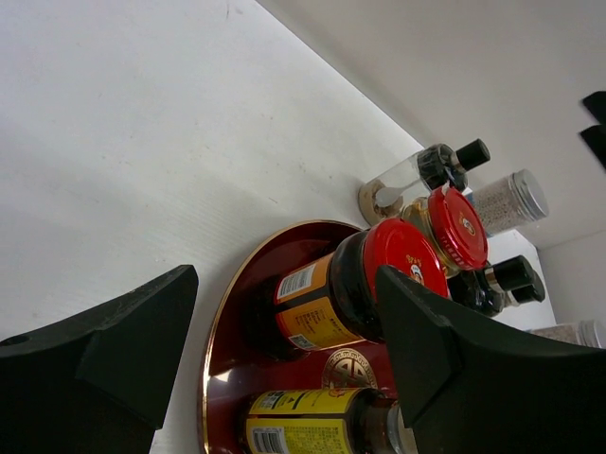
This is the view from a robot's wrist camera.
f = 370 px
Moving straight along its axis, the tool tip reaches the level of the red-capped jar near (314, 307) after 2.2 cm.
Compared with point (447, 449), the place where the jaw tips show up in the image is higher.
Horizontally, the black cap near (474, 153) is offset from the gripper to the right.
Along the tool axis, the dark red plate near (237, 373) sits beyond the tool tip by 0.5 cm.
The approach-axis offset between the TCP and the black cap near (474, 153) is 20.9 cm.
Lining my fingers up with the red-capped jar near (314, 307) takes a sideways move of 1.6 cm right.
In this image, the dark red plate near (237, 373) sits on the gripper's left.
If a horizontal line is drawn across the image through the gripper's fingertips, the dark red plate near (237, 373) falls below it.
